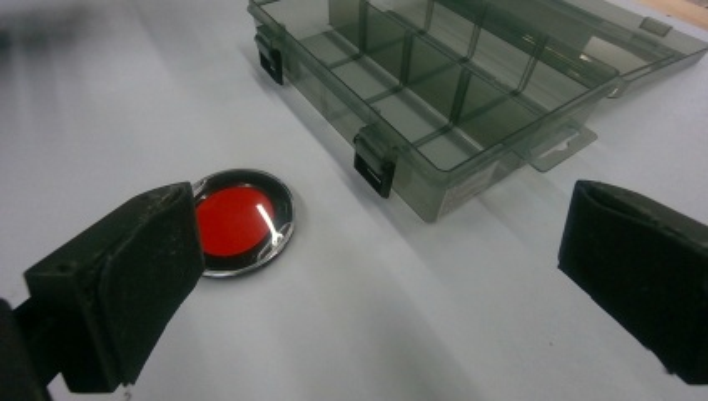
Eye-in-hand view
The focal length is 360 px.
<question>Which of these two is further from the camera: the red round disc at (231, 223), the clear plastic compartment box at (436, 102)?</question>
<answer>clear plastic compartment box</answer>
